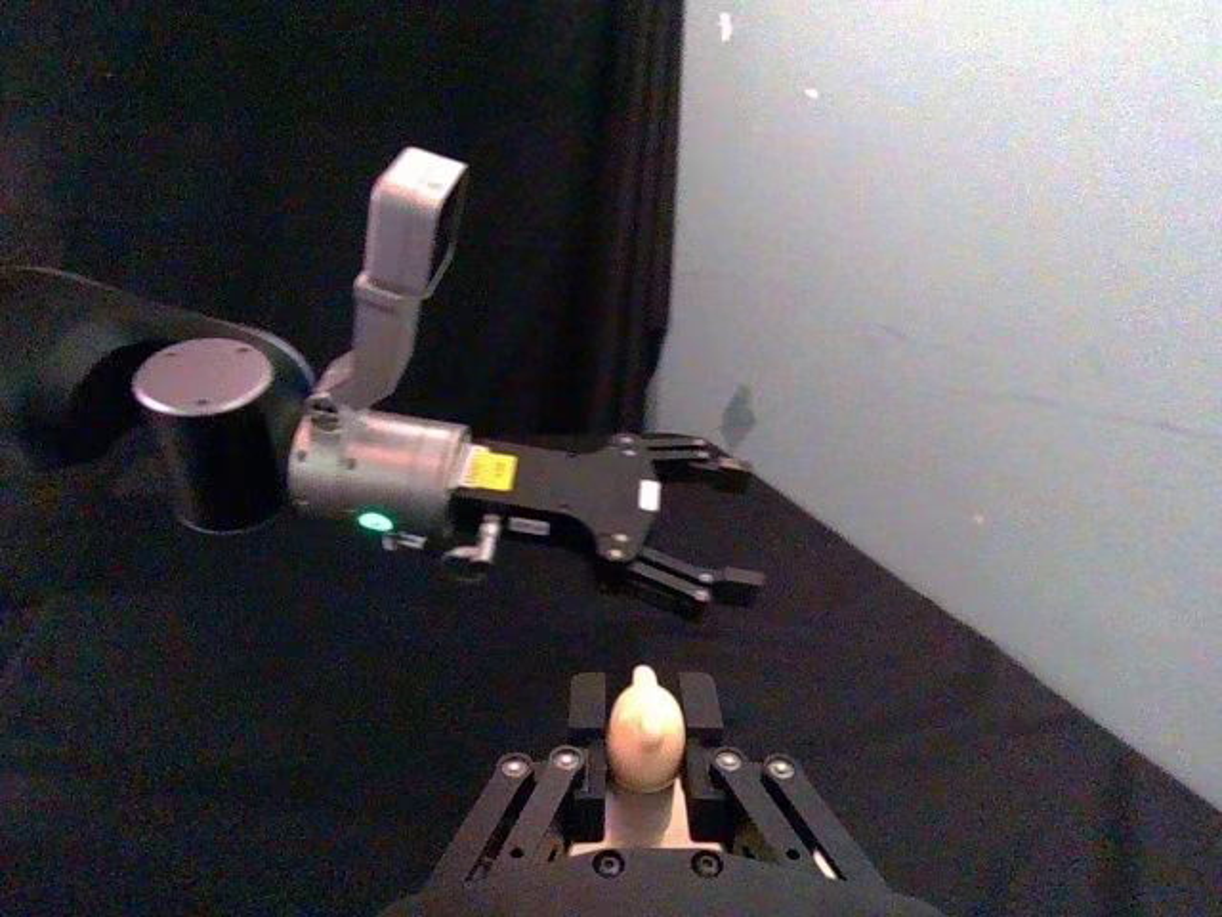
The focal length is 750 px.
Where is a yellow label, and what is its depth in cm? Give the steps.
Location: (489, 469)
Endpoints: (468, 465), (515, 475)
Span in the image = sqrt((515 - 468)**2 + (475 - 465)**2) = 48 px
Real span ~ 2.3 cm
Depth = focal length * real span / span in the image = 750 * 2.3 / 48 = 35.9 cm
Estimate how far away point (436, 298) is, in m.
0.91
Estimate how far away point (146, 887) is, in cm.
29.9
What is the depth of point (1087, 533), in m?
0.45
